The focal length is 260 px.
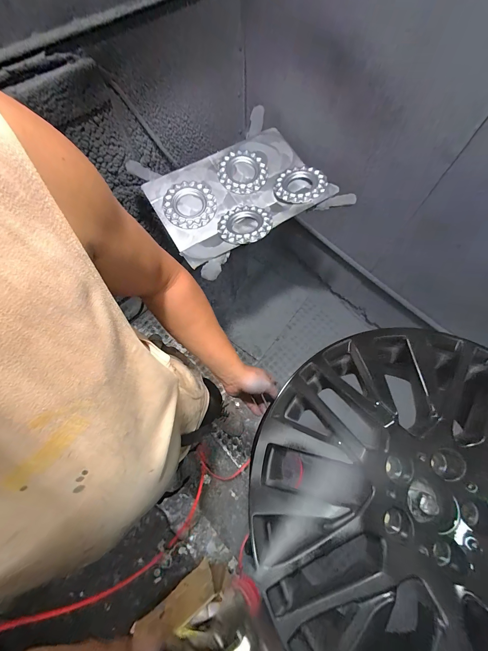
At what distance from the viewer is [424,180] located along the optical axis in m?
0.865

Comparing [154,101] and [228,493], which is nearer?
[154,101]

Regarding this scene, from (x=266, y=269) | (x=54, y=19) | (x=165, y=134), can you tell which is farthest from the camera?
(x=266, y=269)

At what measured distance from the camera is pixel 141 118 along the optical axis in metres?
0.918

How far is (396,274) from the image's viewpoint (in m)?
1.165

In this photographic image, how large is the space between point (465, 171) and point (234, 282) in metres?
1.065

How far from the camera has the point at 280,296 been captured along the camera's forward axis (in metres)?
1.604

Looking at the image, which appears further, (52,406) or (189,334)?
(189,334)

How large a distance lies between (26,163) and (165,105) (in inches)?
42.67

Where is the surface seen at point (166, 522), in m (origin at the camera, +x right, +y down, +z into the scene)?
(-0.333, 0.850, 1.140)

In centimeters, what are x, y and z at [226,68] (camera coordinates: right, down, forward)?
(-7.1, -107.0, 110.0)

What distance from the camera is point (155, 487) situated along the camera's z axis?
32.9 cm

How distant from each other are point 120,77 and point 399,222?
3.530ft

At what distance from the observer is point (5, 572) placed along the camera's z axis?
21.4 centimetres

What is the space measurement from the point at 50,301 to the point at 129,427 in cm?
14.7

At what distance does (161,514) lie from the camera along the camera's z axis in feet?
3.791

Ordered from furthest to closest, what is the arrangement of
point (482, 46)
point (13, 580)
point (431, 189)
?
point (431, 189) → point (482, 46) → point (13, 580)

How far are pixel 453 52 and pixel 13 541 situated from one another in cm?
105.9

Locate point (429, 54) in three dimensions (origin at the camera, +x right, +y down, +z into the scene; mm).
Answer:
(436, -638, 622)

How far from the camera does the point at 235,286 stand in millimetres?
1537

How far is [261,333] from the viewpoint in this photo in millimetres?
1488

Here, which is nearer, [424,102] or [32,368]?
[32,368]
